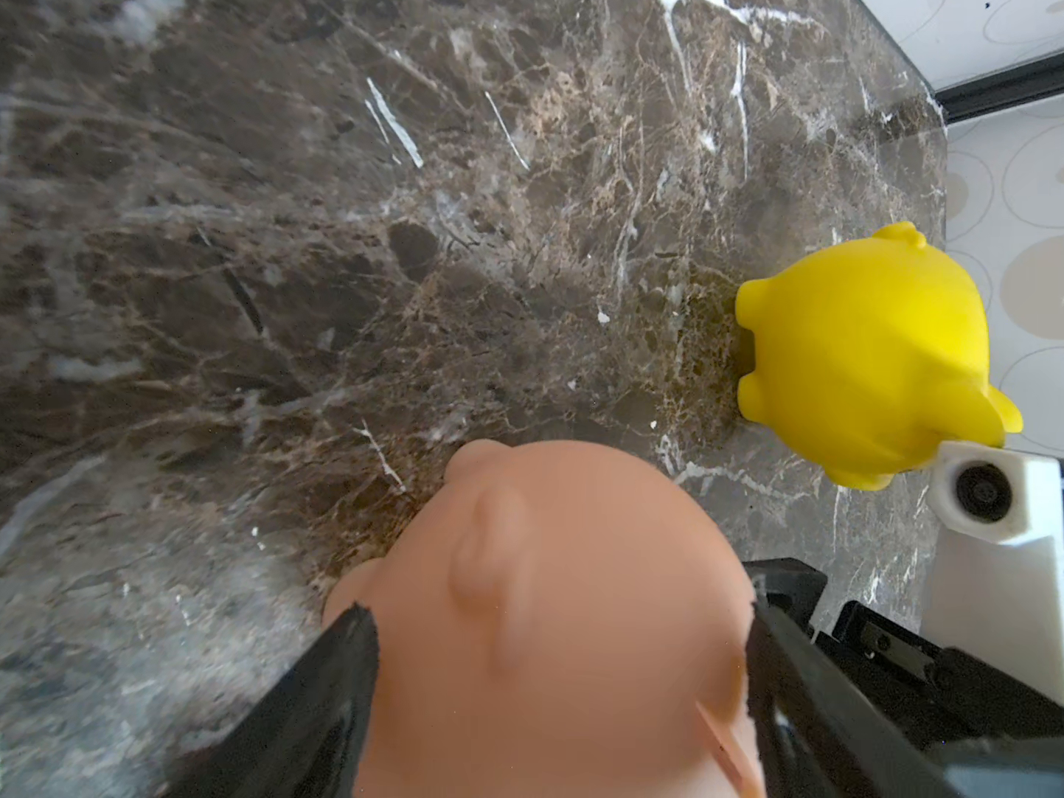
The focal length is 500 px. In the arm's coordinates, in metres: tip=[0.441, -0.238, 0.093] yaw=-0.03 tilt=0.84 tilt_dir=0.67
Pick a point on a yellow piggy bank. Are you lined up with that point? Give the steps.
Yellow piggy bank: pixel (868, 384)
Spot straight below the gripper: (558, 635)
Error right in the picture ≈ 0.187 m
Error up in the picture ≈ 0.042 m
Picture right, in the arm's axes = (cos(yaw), sin(yaw)) = (cos(-0.03), sin(-0.03)) = (1.000, -0.030)
Picture up, in the arm's axes = (-sin(yaw), cos(yaw)) = (0.030, 1.000)
Move = error right · picture right + error up · picture up = 0.187 · (1.000, -0.030) + 0.042 · (0.030, 1.000) = (0.188, 0.036) m
New position = tip + move = (0.441, -0.238) + (0.188, 0.036) = (0.629, -0.202) m
Distance to move = √(0.188² + 0.036²) = 0.191 m
Lined up (within 0.02 m)? 0.191 ≥ 0.02, so no
